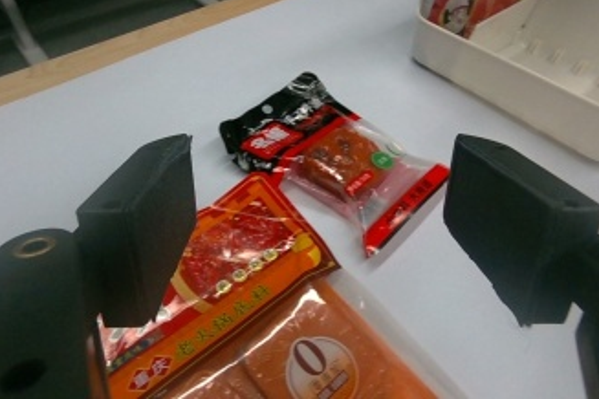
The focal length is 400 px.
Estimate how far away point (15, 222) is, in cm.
26.1
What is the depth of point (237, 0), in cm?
52.7
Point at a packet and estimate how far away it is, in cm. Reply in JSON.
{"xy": [301, 138], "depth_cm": 30.7}
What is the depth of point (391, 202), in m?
0.277
